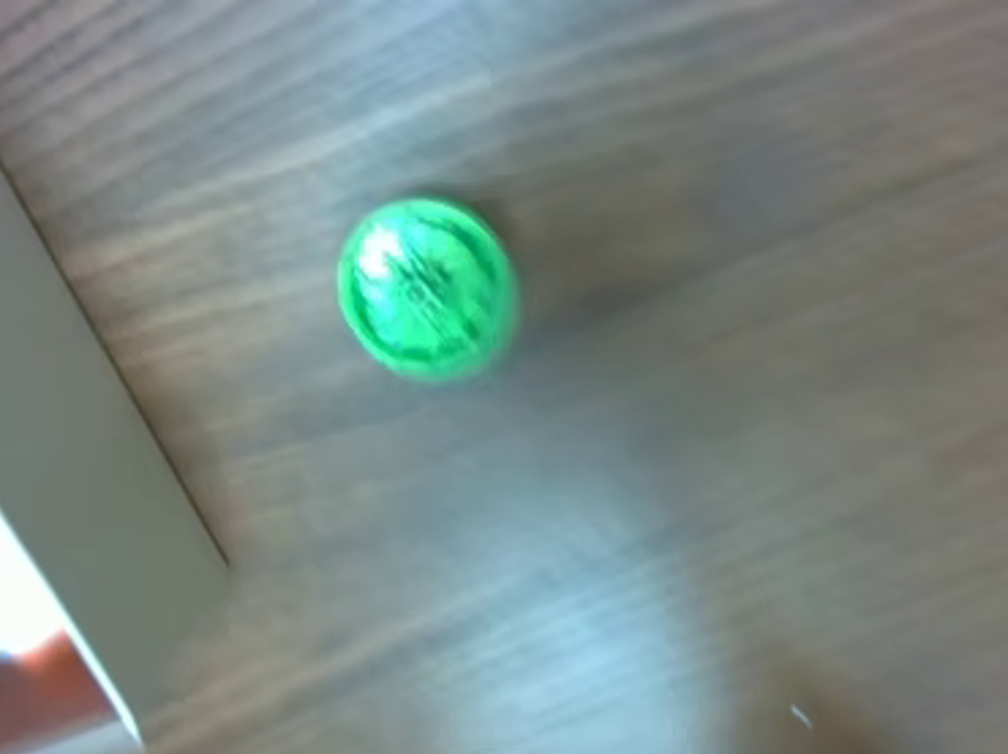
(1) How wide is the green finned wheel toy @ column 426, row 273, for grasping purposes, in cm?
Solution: 5.1 centimetres
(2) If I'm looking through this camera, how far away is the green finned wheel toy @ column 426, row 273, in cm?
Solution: 25.5 centimetres
